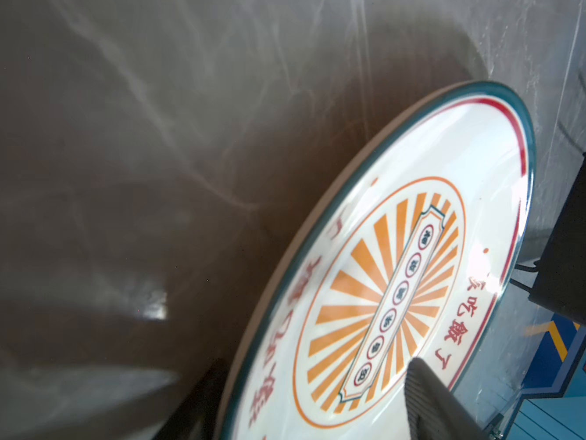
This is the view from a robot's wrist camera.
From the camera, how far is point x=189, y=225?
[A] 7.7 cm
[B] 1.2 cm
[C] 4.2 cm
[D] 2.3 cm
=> [A]
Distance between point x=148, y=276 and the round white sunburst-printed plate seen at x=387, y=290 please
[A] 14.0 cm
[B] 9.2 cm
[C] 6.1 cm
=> [B]
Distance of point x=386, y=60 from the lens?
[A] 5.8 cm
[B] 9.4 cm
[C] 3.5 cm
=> [B]
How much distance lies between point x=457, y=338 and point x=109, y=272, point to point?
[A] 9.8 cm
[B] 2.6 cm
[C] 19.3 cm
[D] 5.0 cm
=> [C]
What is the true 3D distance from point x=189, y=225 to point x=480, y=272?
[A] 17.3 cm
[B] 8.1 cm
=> [A]
